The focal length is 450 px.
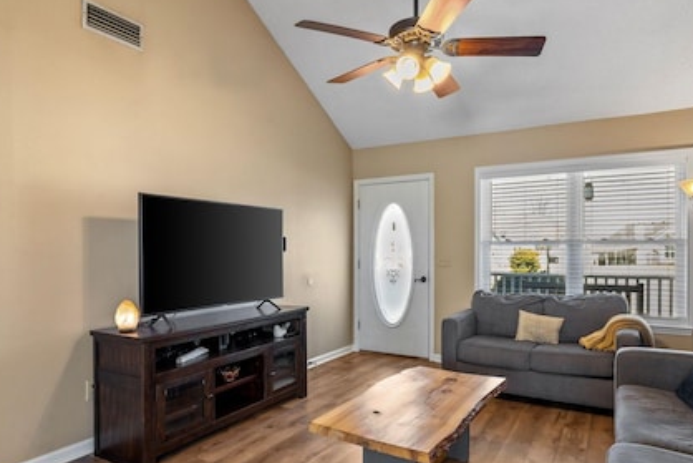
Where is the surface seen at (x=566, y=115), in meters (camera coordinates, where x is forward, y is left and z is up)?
(4.28, -2.16, 1.13)

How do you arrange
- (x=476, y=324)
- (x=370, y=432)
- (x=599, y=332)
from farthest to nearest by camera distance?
(x=476, y=324)
(x=599, y=332)
(x=370, y=432)

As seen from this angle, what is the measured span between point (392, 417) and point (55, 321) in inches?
81.8

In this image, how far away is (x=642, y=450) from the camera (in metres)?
1.71

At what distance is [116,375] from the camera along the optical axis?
2.75 meters

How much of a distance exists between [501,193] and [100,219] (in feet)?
12.3

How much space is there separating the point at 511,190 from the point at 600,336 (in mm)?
1854

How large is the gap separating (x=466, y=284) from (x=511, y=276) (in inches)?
19.0

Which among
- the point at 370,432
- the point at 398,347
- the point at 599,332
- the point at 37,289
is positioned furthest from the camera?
the point at 398,347

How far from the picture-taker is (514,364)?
3.57 metres

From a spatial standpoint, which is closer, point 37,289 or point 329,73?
point 37,289

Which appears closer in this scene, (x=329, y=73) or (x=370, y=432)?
(x=370, y=432)

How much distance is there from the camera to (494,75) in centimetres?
409

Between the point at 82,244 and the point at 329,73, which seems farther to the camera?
the point at 329,73

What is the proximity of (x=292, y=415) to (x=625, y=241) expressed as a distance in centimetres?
343

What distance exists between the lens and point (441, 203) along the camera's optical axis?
5.02m

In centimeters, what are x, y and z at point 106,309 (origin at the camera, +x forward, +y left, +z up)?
(302, 156, -52)

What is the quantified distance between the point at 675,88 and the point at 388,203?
117 inches

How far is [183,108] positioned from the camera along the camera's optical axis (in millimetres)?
3564

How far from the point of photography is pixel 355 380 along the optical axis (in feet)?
13.9

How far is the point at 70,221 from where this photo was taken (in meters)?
2.85

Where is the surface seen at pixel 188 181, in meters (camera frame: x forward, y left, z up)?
(3.58, 1.22, 0.38)

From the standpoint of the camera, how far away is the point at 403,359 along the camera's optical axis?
5.03m
